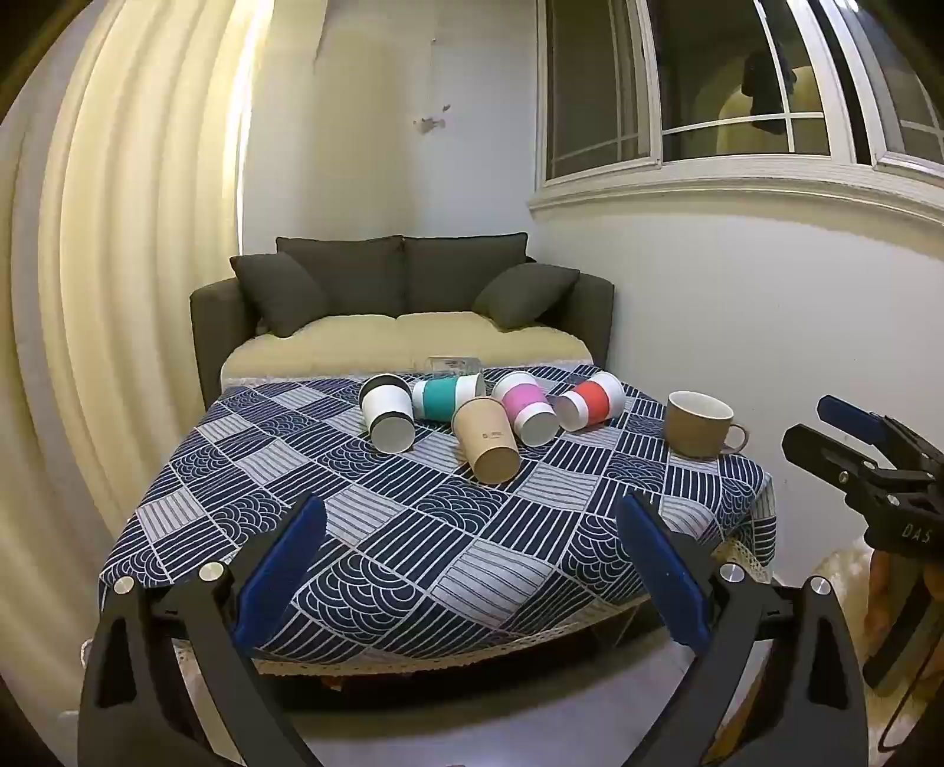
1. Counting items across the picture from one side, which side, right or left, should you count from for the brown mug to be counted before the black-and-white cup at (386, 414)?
right
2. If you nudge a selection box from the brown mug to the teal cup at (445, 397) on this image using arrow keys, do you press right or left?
left
